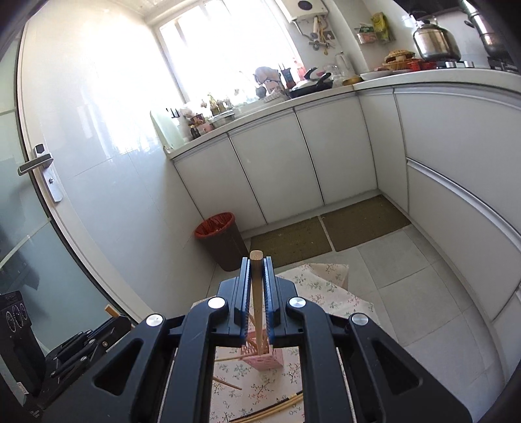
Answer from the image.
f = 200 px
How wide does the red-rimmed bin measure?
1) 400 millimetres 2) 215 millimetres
2
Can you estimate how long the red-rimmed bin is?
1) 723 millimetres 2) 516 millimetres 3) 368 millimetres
3
